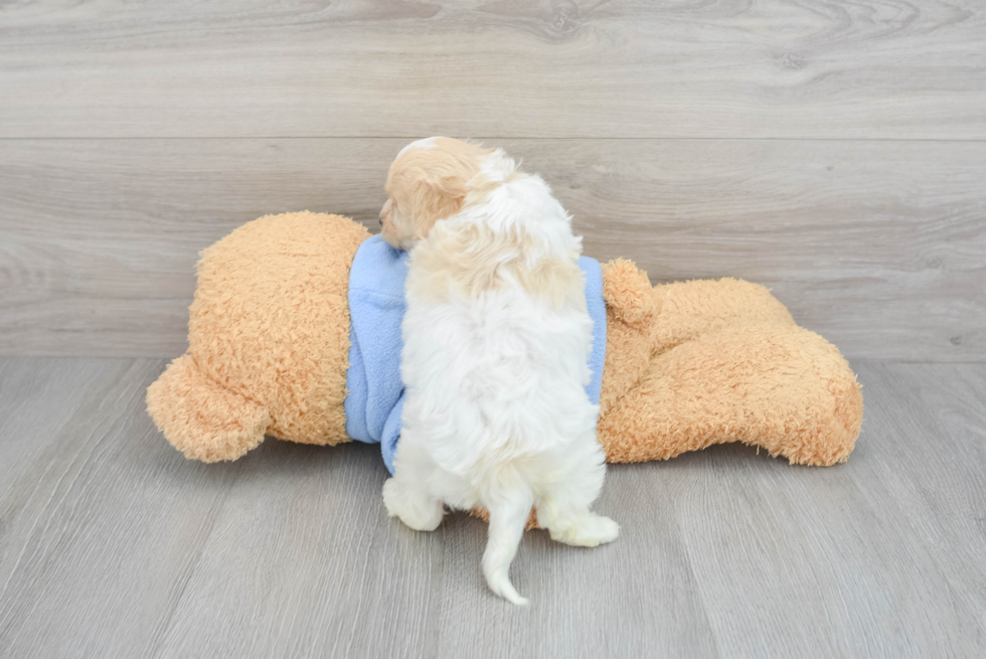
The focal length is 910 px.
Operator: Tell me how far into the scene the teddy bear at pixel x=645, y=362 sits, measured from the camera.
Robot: That's 0.650 meters.
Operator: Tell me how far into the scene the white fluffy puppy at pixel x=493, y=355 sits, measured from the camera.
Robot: That's 0.513 meters.
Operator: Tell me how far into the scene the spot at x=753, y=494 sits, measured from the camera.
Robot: That's 0.614 meters.
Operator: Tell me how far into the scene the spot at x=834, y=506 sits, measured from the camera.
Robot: That's 0.604 meters.
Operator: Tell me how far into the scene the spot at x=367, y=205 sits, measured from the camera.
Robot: That's 0.707 meters.
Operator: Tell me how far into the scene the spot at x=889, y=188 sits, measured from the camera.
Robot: That's 0.709 meters.
